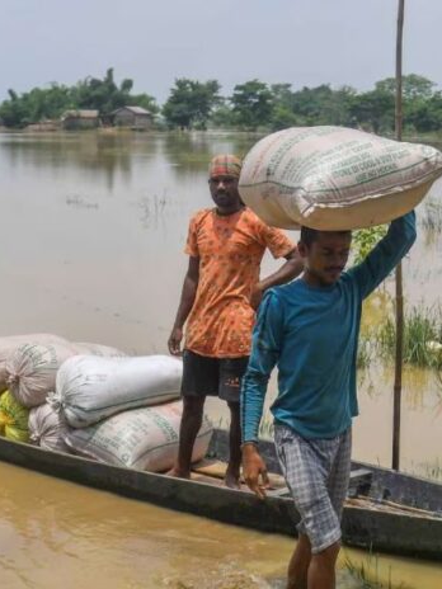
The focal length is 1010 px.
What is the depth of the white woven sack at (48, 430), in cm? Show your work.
Endpoints: (48, 402), (48, 449)
Physical size ≈ 22.7 cm
Size in pixels = 449 - 402 = 47 px
Distance = focal length × physical size / size in pixels = 1010 × 22.7 / 47 = 487.8 cm
